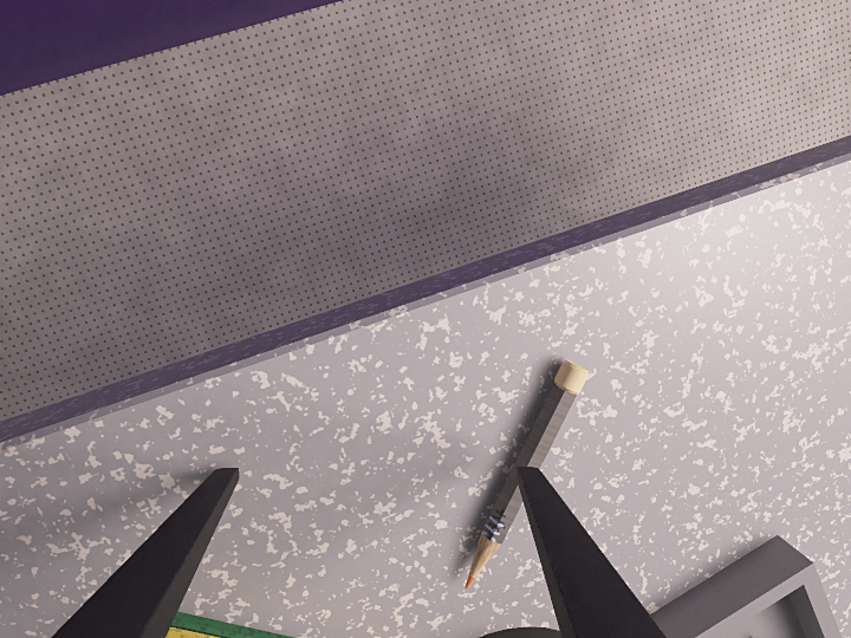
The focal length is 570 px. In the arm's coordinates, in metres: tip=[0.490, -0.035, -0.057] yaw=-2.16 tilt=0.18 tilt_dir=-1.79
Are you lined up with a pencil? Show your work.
Pencil: at (528, 456)
Going straight down, the gripper lands at: (375, 459)
Gap right in the image ≈ 0.050 m
Gap up in the image ≈ 0.000 m
Image right, in the arm's axes = (cos(yaw), sin(yaw)) = (cos(-2.16), sin(-2.16)) = (-0.556, -0.831)
Image up, in the arm's axes = (-sin(yaw), cos(yaw)) = (0.831, -0.556)
Move = gap right · image right + gap up · image up = 0.050 · (-0.556, -0.831) + 0.000 · (0.831, -0.556) = (-0.028, -0.042) m
New position = tip + move = (0.490, -0.035) + (-0.028, -0.042) = (0.462, -0.077) m
Length of the move = √((-0.028)² + (-0.042)²) = 0.050 m
Lined up (within 0.02 m)? 0.050 ≥ 0.02, so no
